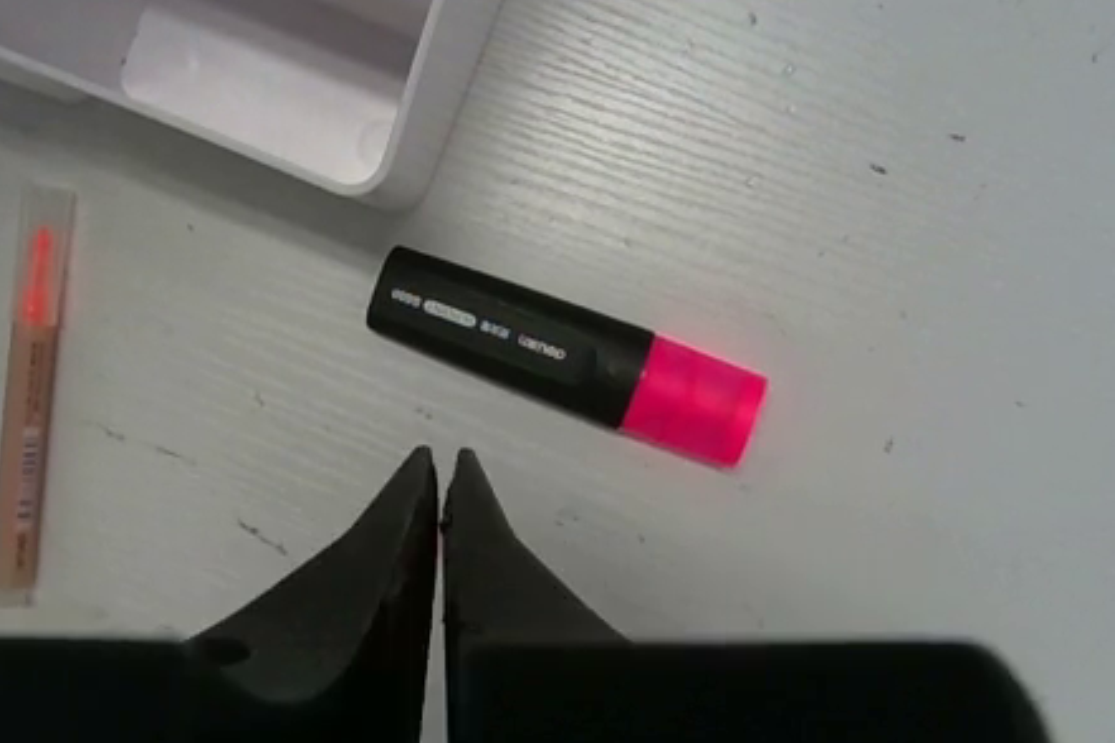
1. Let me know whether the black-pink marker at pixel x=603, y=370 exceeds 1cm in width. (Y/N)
Y
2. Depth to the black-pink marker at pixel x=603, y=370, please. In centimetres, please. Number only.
25.4
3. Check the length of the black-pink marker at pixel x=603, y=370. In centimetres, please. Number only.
10.3
